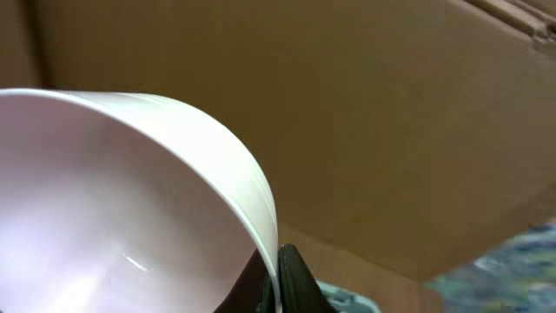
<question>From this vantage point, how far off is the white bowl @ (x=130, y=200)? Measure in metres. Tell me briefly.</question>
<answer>The white bowl @ (x=130, y=200) sits 0.133 m from the camera.</answer>
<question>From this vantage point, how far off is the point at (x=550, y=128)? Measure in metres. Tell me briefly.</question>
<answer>The point at (x=550, y=128) sits 0.316 m from the camera.</answer>
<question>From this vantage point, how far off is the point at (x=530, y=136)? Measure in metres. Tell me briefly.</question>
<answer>The point at (x=530, y=136) sits 0.327 m from the camera.</answer>
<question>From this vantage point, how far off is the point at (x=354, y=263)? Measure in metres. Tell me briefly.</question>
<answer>The point at (x=354, y=263) sits 0.519 m from the camera.</answer>
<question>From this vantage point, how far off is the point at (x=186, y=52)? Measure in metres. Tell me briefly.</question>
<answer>The point at (x=186, y=52) sits 0.355 m from the camera.</answer>
